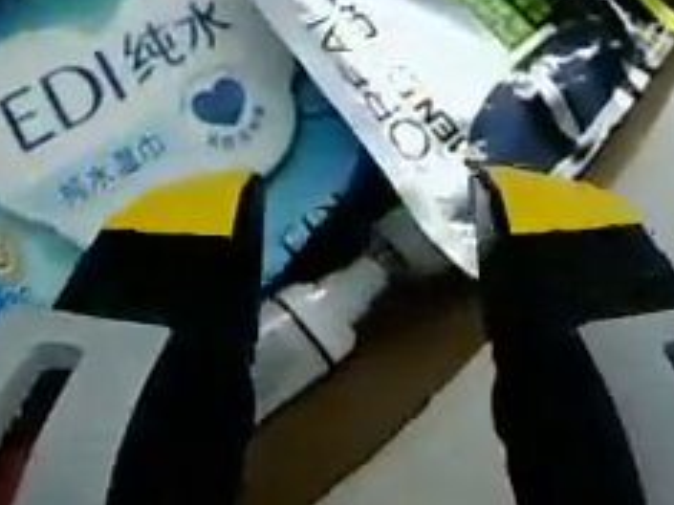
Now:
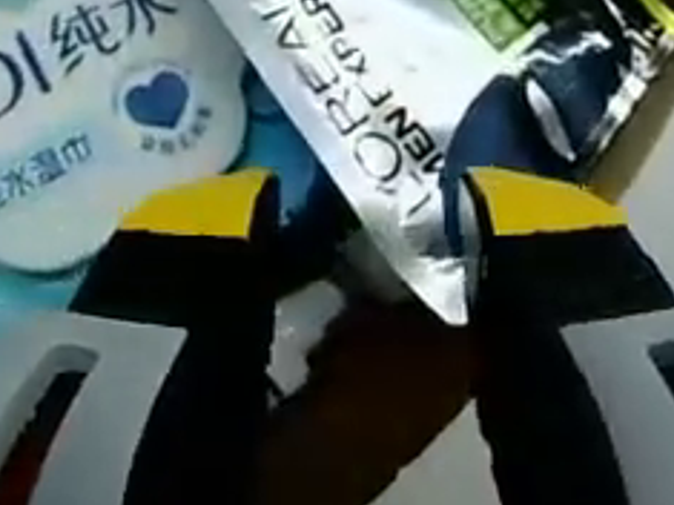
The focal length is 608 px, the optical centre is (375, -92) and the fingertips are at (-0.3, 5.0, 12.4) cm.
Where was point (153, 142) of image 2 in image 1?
[217, 138]
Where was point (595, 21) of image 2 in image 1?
[601, 22]
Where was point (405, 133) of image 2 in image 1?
[432, 119]
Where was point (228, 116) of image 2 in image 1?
[279, 114]
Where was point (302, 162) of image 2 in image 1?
[347, 148]
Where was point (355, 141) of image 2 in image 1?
[390, 127]
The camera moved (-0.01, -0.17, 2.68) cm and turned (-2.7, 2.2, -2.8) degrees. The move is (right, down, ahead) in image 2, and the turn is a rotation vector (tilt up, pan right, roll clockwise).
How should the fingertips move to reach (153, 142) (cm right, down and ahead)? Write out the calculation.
In image 1: (217, 138)
Lens distortion: too large to triangulate
Depth by eye ≈ 13.0 cm
Right of the camera ≈ -5.3 cm
Down from the camera ≈ 5.5 cm
From the fingertips = (right, down, depth) - fingertips = (-5.3, 5.5, 13.0) - (-0.3, 5.0, 12.4) = (-5.0, 0.5, 0.6) cm
Between the fingers? no
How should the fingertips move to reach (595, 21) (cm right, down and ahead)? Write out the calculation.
In image 1: (601, 22)
Lens distortion: large, but it has little effect on this depth
Corrected for the turn = (601, 22) rotated by (2.7, -2.2, 2.8) degrees = (568, 1)
Shift in x = 568 - 595 = -27 px
Pixels from centre = 568 - 375 = 193 px
Depth = (focal length * move right - pixels from centre * move ahead) / shift = (608 * (-0.01) - 193 * 2.68) / (-27) = (-6.08 - 517.24) / (-27) = -523.32 / (-27) = 19.4 cm
Right of the camera ≈ 7.4 cm
Down from the camera ≈ 3.8 cm
From the fingertips = (right, down, depth) - fingertips = (7.4, 3.8, 19.4) - (-0.3, 5.0, 12.4) = (7.7, -1.2, 7.0) cm
Between the fingers? no
